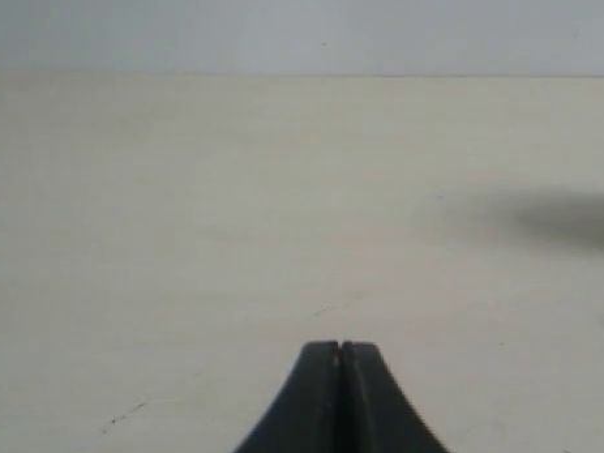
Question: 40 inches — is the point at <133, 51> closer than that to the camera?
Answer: Yes.

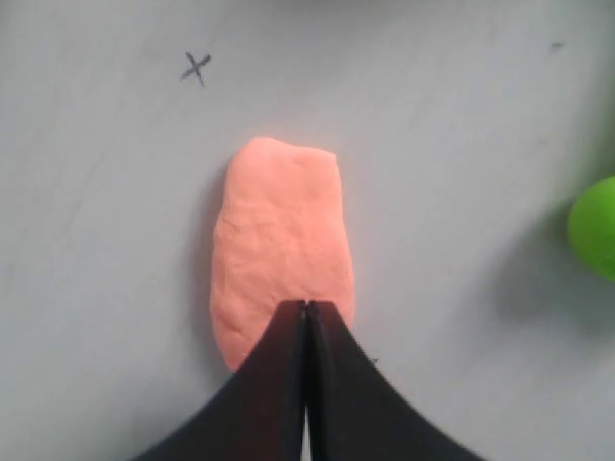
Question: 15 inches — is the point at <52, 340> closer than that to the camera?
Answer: Yes.

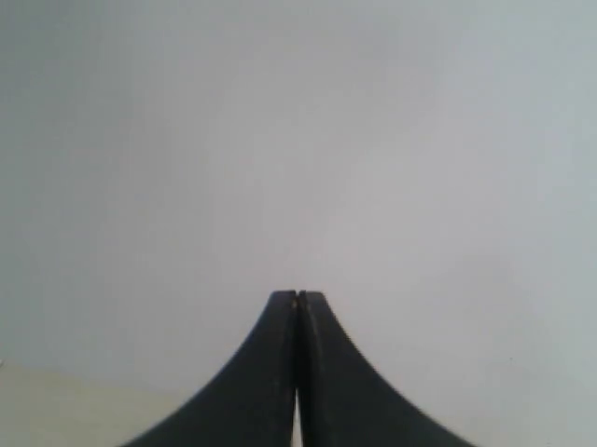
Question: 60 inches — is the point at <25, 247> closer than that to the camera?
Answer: Yes.

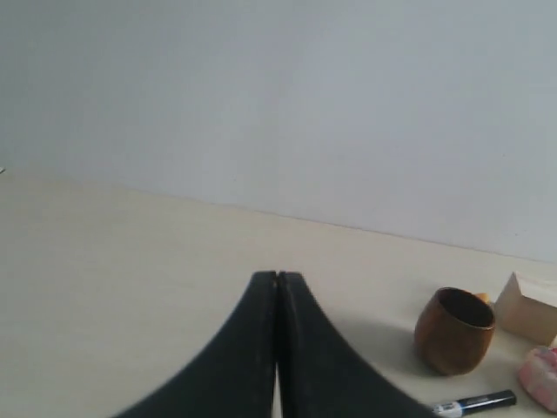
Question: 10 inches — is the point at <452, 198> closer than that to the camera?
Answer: No.

